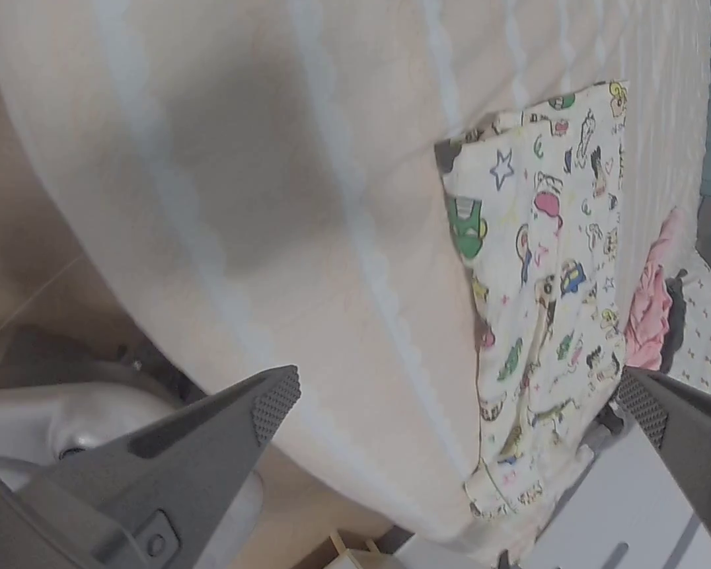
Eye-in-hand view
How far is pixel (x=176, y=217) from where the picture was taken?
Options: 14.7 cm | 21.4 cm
14.7 cm
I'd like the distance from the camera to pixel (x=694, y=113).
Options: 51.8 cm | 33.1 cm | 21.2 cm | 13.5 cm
51.8 cm
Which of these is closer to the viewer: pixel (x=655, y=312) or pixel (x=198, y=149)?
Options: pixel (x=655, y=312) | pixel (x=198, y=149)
pixel (x=198, y=149)
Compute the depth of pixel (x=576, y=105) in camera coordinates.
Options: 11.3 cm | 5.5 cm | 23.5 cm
23.5 cm
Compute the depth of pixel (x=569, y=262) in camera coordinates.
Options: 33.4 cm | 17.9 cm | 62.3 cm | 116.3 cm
33.4 cm
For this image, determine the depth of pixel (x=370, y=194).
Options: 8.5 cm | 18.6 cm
18.6 cm
